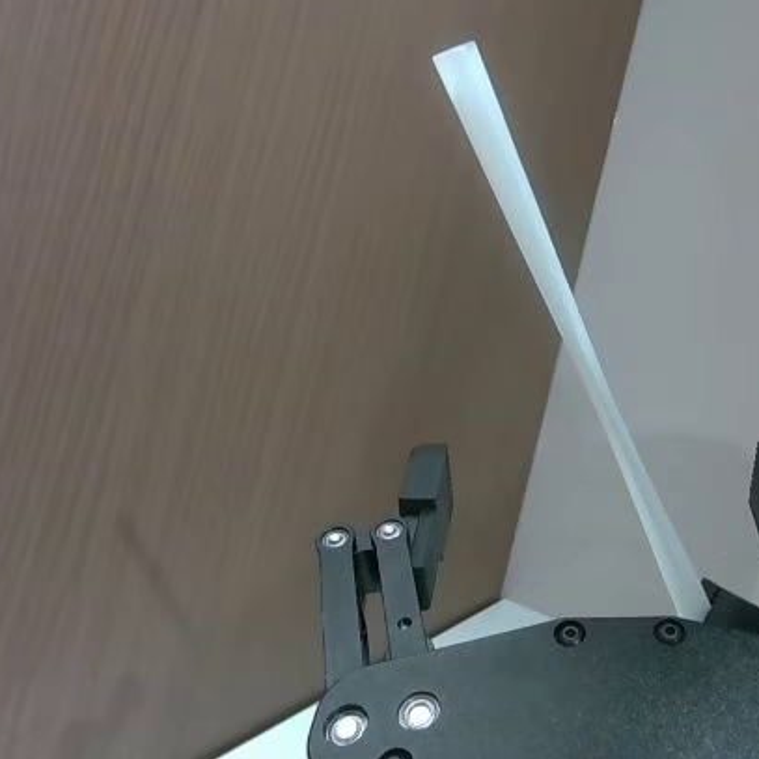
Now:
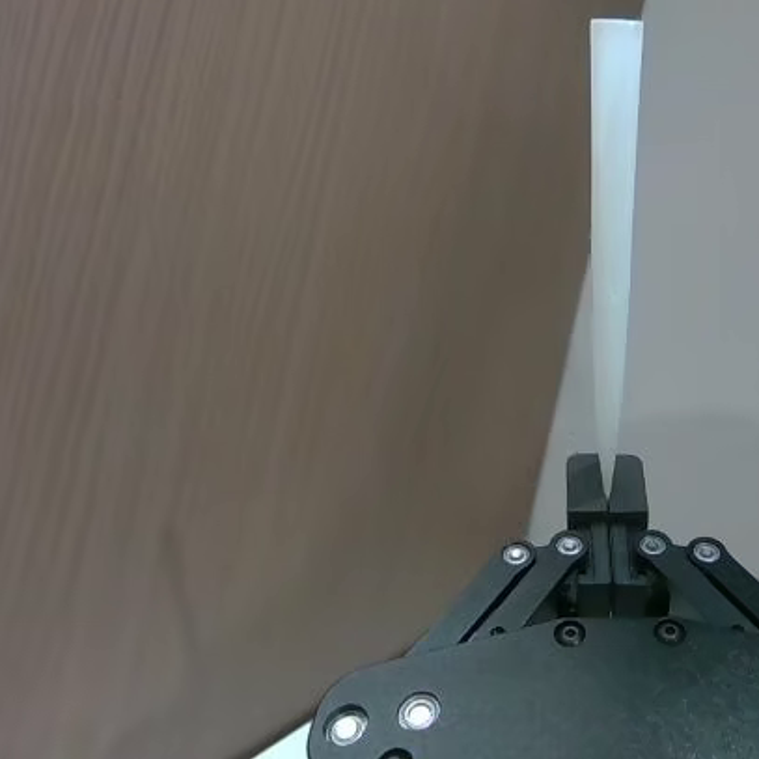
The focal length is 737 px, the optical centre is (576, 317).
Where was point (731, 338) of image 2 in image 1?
[710, 359]
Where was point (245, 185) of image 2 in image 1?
[243, 211]
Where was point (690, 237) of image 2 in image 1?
[672, 262]
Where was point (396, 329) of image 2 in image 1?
[383, 344]
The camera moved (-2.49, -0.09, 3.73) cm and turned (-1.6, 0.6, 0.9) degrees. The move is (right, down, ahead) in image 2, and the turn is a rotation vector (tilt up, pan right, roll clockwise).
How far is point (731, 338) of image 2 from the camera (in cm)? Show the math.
Same point in image 1: (710, 359)
Lens distortion: small
Corrected for the turn = (710, 359) rotated by (1.6, -0.6, -0.9) degrees = (702, 336)
Shift in x = 702 - 731 = -29 px
Pixels from centre = 702 - 576 = 126 px
Depth = (focal length * move right - pixels from centre * move ahead) / shift = (737 * (-2.49) - 126 * 3.73) / (-29) = (-1835.13 - 469.98) / (-29) = -2305.11 / (-29) = 79.5 cm
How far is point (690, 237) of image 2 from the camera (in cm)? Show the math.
Same point in image 1: (672, 262)
Lens distortion: small
Corrected for the turn = (672, 262) rotated by (1.6, -0.6, -0.9) degrees = (663, 240)
Shift in x = 663 - 690 = -27 px
Pixels from centre = 663 - 576 = 87 px
Depth = (focal length * move right - pixels from centre * move ahead) / shift = (737 * (-2.49) - 87 * 3.73) / (-27) = (-1835.13 - 324.51) / (-27) = -2159.64 / (-27) = 80.0 cm
